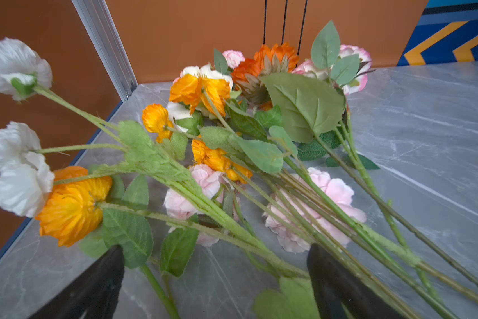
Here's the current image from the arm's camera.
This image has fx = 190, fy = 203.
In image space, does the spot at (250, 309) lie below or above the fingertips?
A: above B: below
B
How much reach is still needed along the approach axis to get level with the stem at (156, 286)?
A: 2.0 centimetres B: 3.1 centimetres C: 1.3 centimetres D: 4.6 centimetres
B
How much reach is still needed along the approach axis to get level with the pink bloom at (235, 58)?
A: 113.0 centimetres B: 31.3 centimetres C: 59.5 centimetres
B
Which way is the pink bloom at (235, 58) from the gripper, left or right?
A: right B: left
A
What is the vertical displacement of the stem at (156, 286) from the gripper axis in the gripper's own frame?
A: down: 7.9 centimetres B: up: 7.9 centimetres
A
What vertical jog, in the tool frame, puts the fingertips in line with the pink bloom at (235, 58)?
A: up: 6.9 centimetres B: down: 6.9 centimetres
A
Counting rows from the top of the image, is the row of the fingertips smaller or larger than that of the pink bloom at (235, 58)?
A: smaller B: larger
B
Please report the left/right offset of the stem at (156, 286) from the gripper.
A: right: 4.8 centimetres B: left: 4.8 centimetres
B
